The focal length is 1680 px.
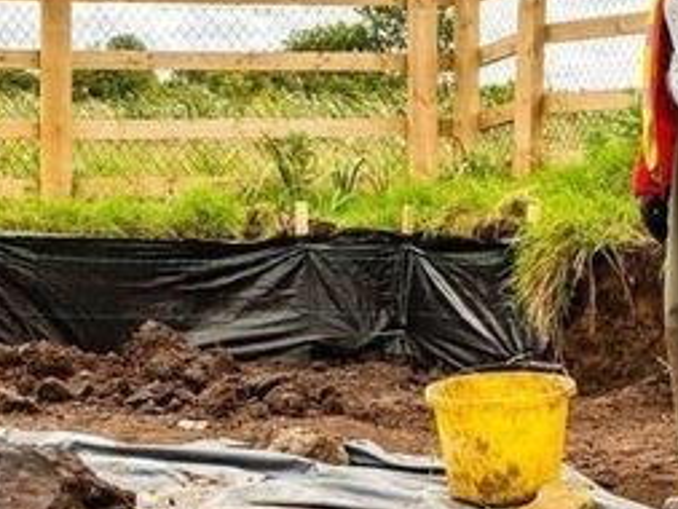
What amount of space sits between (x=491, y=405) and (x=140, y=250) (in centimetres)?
403

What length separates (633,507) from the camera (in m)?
4.41

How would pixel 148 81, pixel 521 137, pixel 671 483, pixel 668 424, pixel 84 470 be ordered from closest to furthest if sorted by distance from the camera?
pixel 84 470, pixel 671 483, pixel 668 424, pixel 521 137, pixel 148 81

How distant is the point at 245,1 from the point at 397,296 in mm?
3357

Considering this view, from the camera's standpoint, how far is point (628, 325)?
756 centimetres

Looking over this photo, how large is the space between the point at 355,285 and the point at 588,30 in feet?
8.65

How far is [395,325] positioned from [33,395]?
2.02 meters

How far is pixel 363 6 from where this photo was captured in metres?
11.3

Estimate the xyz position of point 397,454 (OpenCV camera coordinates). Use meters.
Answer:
(0.20, 0.66, 5.58)

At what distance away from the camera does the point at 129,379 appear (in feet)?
23.9

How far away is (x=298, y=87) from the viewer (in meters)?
17.1

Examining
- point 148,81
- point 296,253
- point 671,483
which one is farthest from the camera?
point 148,81

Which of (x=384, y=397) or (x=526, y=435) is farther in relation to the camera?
(x=384, y=397)

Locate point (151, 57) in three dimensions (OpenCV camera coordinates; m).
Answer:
(-1.21, -1.27, 10.75)

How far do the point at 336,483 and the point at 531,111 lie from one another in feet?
20.0

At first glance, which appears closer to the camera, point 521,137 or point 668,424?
point 668,424

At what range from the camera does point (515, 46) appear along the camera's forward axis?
418 inches

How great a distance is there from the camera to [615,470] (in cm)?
552

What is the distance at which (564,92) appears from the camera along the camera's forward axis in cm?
1029

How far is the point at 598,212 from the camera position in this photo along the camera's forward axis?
766 centimetres

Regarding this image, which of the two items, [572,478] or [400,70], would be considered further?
[400,70]

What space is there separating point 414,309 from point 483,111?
3.55m

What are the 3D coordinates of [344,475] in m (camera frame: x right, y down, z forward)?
(0.02, 0.64, 4.87)
